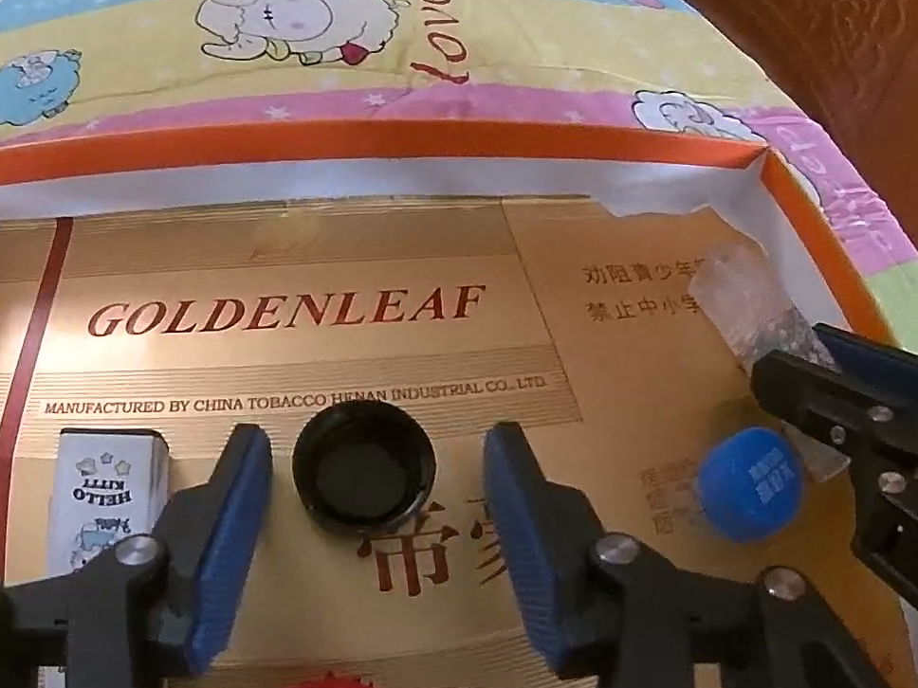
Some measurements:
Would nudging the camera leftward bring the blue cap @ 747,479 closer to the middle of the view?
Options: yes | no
no
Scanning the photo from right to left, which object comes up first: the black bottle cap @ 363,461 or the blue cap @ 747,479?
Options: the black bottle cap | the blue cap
the blue cap
